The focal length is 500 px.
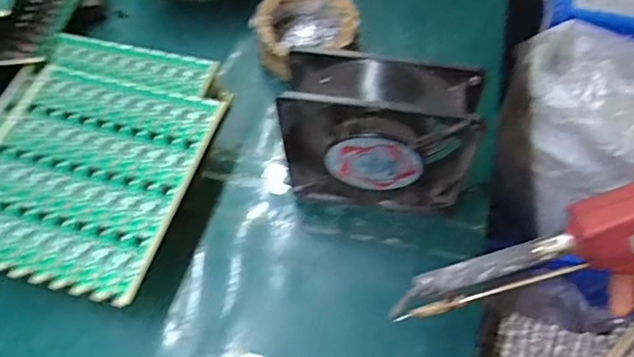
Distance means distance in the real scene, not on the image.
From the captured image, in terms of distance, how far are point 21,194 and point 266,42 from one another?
203 millimetres

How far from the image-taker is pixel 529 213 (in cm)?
91.4

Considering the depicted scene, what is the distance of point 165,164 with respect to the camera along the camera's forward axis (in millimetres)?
345

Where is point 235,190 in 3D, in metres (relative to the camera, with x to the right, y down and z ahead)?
(-0.061, 0.009, 0.381)

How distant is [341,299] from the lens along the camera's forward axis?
339 millimetres

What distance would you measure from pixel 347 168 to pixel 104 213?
0.16 metres

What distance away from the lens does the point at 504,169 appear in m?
0.91

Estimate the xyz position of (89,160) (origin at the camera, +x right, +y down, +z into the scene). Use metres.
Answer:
(-0.154, -0.013, 0.350)

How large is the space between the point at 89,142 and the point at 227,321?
15.6 cm

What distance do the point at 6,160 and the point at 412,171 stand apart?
0.27 meters

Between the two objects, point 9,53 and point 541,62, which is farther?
point 541,62

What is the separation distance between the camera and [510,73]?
0.79m

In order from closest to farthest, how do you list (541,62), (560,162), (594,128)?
(594,128) < (560,162) < (541,62)

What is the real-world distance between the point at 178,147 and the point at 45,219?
0.304ft

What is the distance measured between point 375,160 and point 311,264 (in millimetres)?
90

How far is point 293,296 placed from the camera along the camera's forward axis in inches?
13.37

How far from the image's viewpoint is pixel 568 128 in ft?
2.53

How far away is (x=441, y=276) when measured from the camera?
258mm

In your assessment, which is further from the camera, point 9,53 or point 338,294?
point 9,53

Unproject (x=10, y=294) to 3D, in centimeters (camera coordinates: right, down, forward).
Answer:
(-20.1, 7.7, 34.1)

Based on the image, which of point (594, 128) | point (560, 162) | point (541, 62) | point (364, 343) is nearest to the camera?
point (364, 343)

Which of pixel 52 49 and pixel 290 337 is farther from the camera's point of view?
pixel 52 49

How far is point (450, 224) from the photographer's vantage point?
0.36 m
